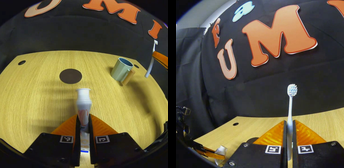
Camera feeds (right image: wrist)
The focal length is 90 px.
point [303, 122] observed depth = 40 cm
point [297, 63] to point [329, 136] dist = 38 cm
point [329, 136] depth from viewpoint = 20 cm
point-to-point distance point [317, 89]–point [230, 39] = 66 cm
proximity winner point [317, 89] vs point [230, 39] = point [317, 89]
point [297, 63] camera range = 37 cm
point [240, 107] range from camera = 74 cm
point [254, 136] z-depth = 40 cm
